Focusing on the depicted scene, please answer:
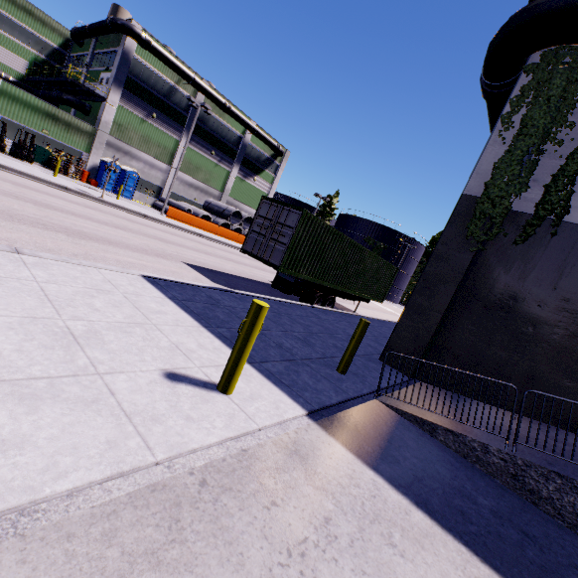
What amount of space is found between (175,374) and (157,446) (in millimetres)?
1232

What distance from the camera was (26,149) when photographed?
24035 millimetres

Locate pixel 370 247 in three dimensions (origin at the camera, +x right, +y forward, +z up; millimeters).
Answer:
(14861, 58746, 7498)

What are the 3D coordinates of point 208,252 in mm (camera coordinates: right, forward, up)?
(-4783, 18545, 2119)

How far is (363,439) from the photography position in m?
4.28

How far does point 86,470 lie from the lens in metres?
2.11

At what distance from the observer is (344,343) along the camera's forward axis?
365 inches

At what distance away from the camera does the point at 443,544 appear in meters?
2.98

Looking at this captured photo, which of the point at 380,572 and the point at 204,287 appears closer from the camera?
the point at 380,572

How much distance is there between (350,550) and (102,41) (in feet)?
148

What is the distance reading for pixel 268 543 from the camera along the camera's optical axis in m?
2.22

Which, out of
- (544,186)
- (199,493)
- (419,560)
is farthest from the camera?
(544,186)

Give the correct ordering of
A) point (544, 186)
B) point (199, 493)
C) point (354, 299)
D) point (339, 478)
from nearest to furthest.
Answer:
point (199, 493) < point (339, 478) < point (544, 186) < point (354, 299)

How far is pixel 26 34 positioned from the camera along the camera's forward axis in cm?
3486

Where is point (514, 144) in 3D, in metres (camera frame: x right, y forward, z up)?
(5.40, 7.86, 3.46)

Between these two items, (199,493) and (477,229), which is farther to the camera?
(477,229)

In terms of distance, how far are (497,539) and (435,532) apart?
0.90 m

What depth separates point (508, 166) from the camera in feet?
25.7

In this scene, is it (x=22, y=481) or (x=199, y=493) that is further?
(x=199, y=493)

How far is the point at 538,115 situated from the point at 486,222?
8.52 ft

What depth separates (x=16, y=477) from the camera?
187 cm

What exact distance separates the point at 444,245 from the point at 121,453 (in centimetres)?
849

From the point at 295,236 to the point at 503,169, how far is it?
20.4 feet
